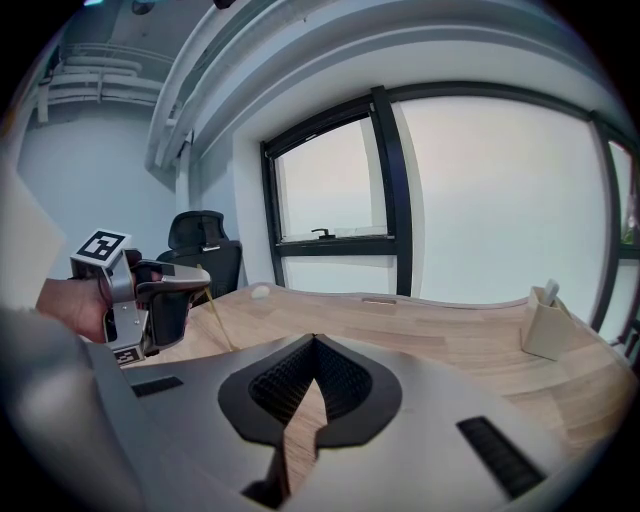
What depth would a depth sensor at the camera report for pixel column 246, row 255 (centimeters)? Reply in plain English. 90.9 cm or so.
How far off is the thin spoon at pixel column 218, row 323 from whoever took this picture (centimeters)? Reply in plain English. 40.7 cm or so.
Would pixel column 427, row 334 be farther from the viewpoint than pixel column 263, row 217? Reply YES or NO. NO.
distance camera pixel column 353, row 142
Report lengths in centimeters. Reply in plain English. Its depth is about 73.8 cm.
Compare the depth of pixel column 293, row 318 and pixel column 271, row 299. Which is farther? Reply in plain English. Pixel column 271, row 299, by depth.
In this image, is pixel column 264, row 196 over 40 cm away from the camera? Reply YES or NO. YES.
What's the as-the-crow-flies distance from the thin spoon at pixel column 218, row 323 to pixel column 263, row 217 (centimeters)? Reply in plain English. Best guess: 80.0 cm.
